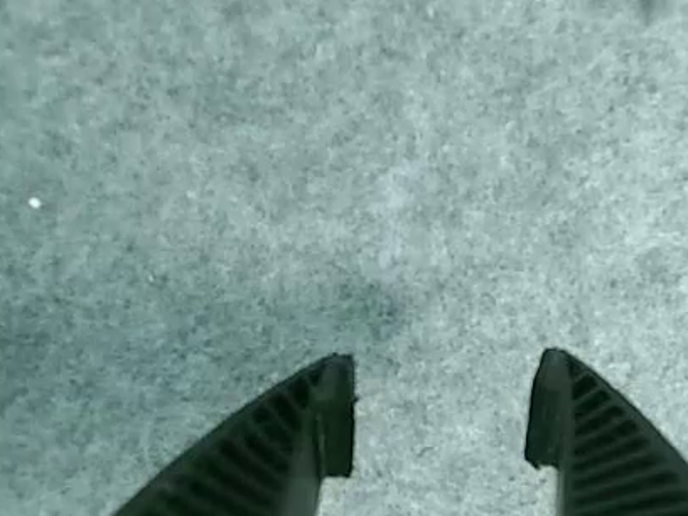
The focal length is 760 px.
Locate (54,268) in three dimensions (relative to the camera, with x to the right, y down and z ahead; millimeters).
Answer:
(-52, 2, 145)

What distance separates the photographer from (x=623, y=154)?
145 mm

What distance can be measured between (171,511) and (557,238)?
3.54 inches

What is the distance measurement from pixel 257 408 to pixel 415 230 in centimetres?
5.2

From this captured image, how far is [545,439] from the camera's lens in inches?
4.44

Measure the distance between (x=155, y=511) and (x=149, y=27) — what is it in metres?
0.09

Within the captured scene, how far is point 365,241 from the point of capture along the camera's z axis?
0.15 m

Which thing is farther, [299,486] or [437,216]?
[437,216]

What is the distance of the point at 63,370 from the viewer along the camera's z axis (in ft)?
0.49

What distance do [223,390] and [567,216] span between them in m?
0.07

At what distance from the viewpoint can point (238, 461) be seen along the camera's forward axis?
0.331ft

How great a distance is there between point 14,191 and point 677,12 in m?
0.13

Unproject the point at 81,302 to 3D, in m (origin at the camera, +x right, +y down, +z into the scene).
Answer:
(-0.048, 0.008, 0.146)

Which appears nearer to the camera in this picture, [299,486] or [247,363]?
[299,486]

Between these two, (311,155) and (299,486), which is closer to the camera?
(299,486)

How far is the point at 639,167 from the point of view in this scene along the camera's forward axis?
0.478 feet

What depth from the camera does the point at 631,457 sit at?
3.82 inches

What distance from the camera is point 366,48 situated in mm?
140

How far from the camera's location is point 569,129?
14.4cm

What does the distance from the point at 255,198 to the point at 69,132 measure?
0.03 meters

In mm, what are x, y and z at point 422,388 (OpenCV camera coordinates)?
(16, 26, 152)
